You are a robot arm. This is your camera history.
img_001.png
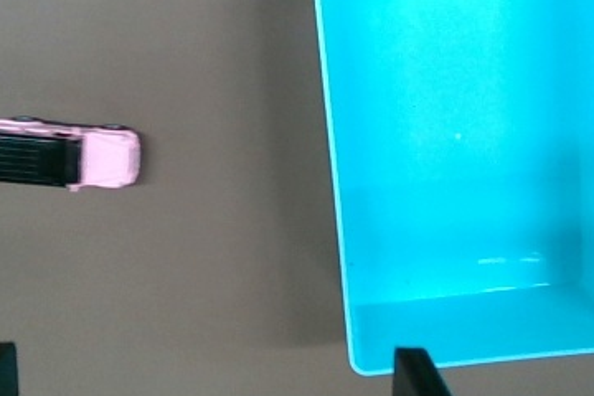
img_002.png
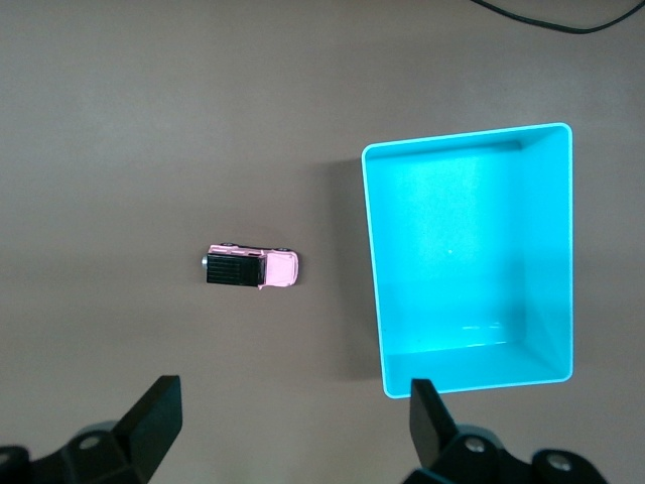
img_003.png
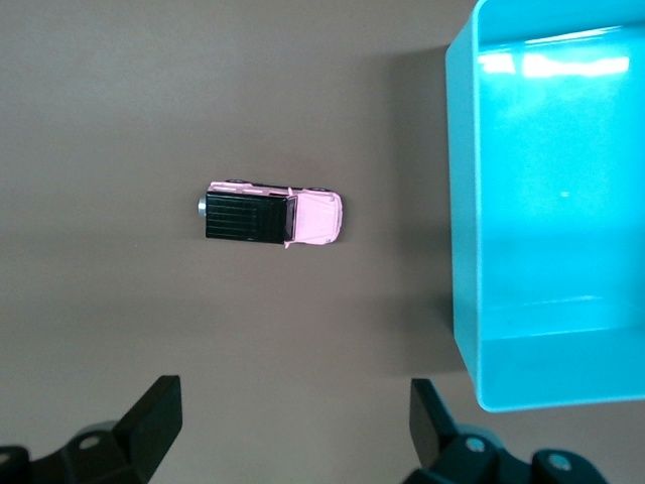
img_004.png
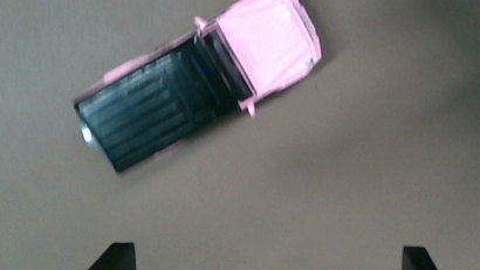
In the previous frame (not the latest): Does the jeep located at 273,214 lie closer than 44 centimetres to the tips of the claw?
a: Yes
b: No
a
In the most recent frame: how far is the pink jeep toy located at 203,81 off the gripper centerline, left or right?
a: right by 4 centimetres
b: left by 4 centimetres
b
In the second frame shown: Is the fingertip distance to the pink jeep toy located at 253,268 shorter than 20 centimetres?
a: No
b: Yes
a
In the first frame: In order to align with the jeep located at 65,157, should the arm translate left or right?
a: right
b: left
b
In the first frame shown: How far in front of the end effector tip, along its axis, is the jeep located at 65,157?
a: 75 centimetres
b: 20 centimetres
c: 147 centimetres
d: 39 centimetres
d
